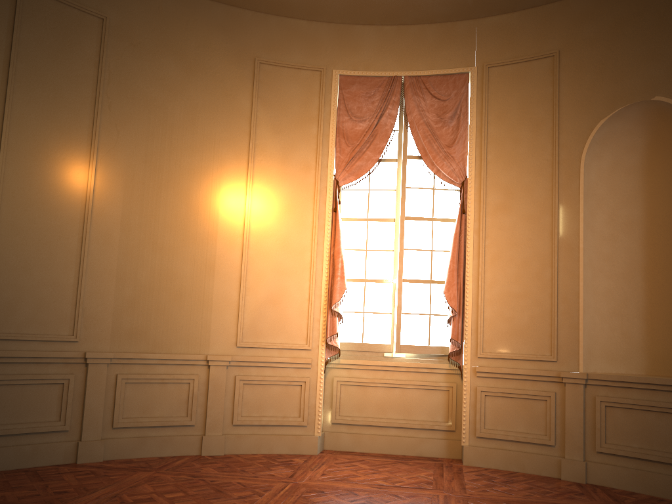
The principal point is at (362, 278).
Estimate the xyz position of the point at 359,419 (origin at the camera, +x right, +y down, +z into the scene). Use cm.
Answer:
(-4, 137, 569)

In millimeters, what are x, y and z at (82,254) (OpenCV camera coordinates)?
(-2317, -203, 4807)

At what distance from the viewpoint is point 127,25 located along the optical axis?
203 inches

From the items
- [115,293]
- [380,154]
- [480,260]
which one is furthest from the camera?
[380,154]

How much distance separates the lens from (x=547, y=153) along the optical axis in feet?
17.3

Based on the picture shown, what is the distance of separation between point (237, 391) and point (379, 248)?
1954 millimetres

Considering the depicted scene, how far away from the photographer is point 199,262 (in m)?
5.35

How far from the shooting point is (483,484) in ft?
14.9

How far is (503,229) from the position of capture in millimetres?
5374

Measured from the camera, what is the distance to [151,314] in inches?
202

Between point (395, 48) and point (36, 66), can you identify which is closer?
point (36, 66)

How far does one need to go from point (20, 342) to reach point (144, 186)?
1637 millimetres

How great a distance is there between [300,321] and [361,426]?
1201 mm

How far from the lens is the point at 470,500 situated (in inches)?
160

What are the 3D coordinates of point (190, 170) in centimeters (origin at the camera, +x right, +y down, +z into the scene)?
(-159, -100, 538)

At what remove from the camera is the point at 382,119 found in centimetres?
575

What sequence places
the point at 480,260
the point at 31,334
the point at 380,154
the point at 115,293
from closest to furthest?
the point at 31,334
the point at 115,293
the point at 480,260
the point at 380,154

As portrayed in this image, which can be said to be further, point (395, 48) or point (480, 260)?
point (395, 48)

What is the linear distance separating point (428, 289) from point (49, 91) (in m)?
3.70

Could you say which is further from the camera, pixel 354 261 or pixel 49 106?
pixel 354 261

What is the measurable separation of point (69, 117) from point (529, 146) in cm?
399

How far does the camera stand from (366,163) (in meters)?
5.75

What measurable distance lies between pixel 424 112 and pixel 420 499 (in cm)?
362
